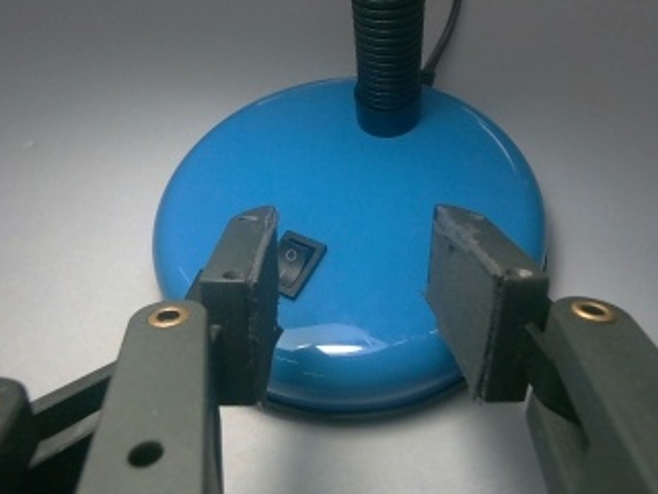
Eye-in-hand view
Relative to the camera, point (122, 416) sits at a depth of 5cm.
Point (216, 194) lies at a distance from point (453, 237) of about 9cm.
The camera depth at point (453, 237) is 9cm.
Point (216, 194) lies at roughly 16cm from the camera.
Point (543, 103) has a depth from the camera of 21cm.
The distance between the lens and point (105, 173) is 20cm.
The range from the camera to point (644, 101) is 20cm.
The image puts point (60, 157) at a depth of 21cm.
